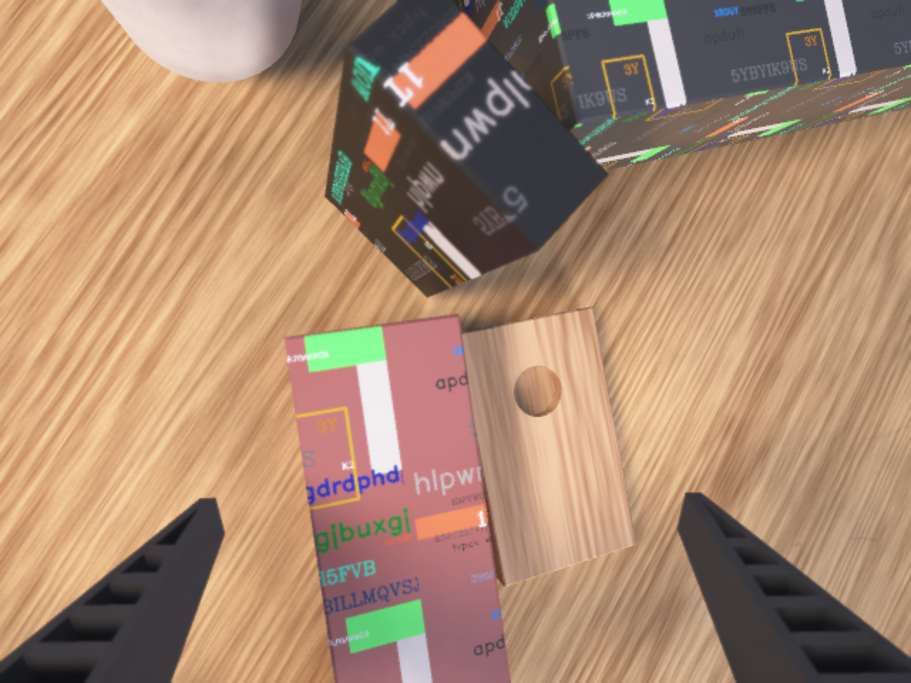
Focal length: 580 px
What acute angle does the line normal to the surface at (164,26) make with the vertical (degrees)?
around 84 deg
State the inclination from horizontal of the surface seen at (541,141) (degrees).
around 0 deg
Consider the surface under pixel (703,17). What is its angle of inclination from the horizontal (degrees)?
around 0 deg
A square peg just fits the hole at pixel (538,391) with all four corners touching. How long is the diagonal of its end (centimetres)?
around 1.6 cm
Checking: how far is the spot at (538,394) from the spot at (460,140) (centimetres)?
around 11.0 cm
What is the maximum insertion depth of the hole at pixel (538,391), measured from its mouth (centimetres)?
around 0.6 cm
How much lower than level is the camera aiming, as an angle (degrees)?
around 75 deg
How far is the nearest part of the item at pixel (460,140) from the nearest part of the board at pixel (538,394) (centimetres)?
around 1.3 cm
